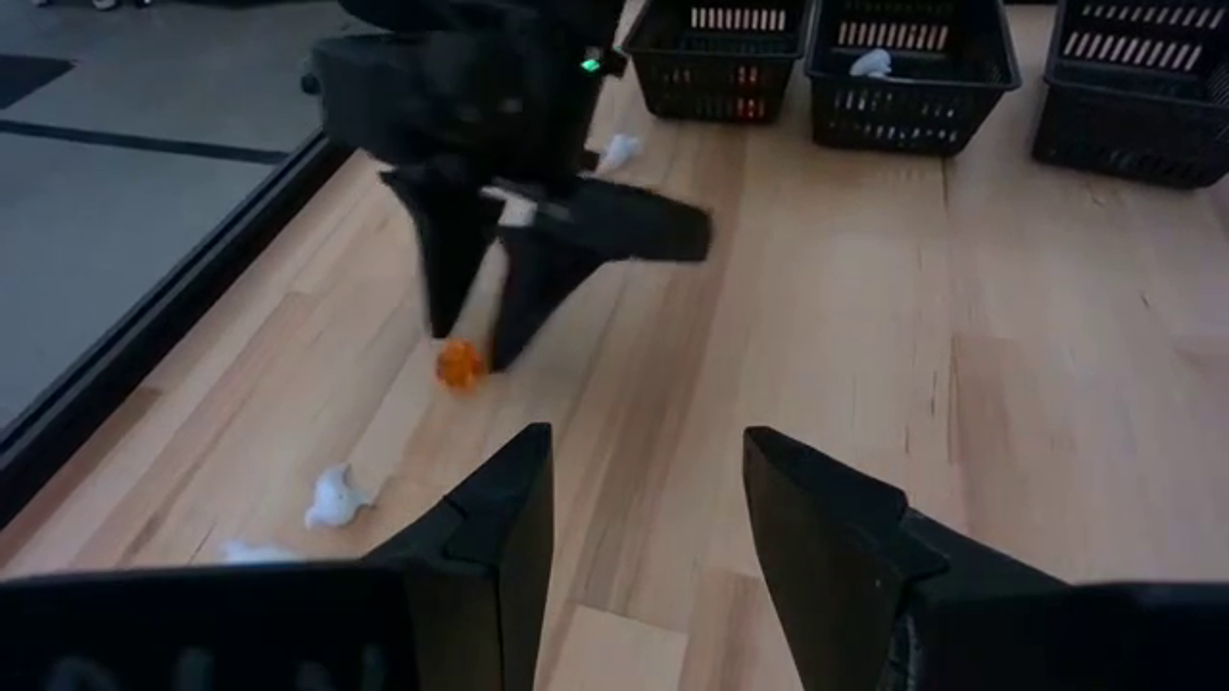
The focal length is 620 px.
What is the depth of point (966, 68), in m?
0.405
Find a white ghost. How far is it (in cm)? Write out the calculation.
Location: (338, 500)
Opposite edges: (305, 520), (348, 488)
Span in the image = sqrt((348 - 305)^2 + (520 - 488)^2) = 54 px
Actual span: about 2.1 cm
Distance = focal length * actual span / span in the image = 620 * 2.1 / 54 = 24.1 cm
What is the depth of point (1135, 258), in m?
0.312
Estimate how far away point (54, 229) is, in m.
1.901
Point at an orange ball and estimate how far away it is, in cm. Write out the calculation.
Location: (457, 365)
Opposite edges: (460, 340), (460, 390)
Span in the image = 390 - 340 = 50 px
Actual span: about 2.4 cm
Distance = focal length * actual span / span in the image = 620 * 2.4 / 50 = 29.8 cm
